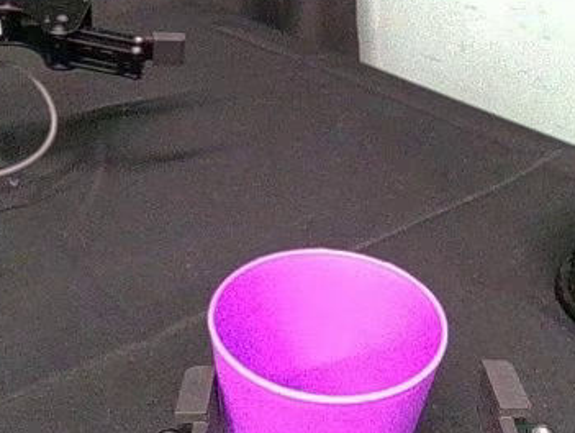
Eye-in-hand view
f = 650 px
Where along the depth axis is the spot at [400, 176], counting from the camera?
approximately 0.429 m

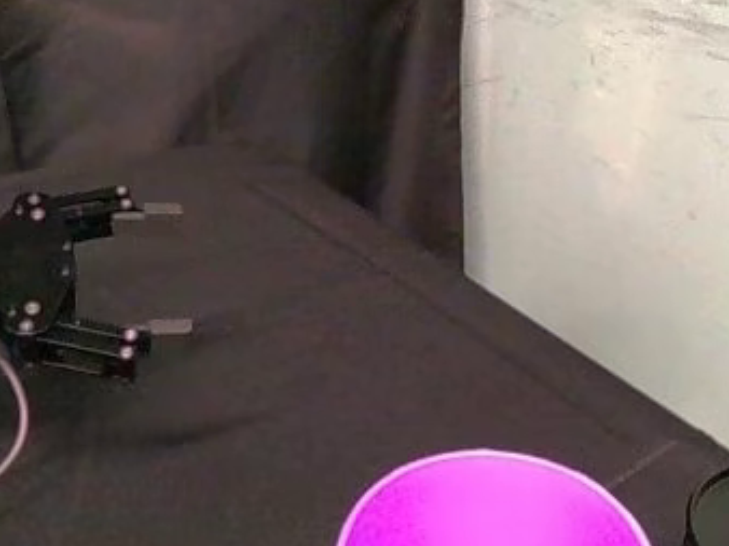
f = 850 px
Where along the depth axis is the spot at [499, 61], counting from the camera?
approximately 0.994 m

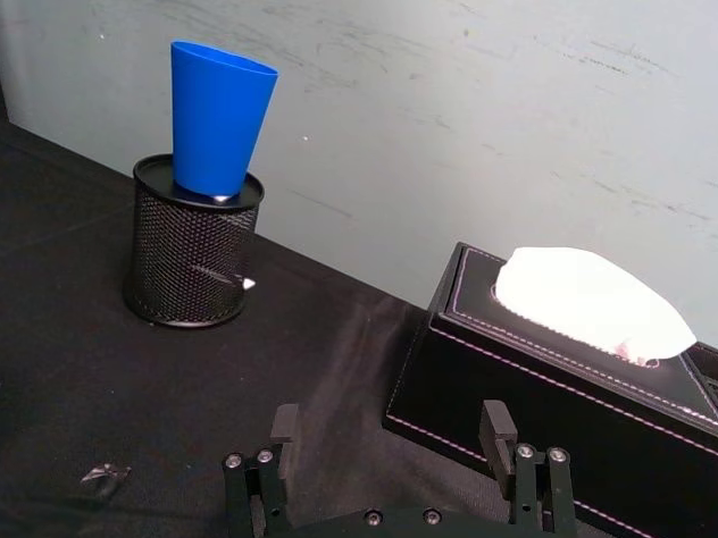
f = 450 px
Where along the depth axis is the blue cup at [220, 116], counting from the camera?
approximately 0.256 m

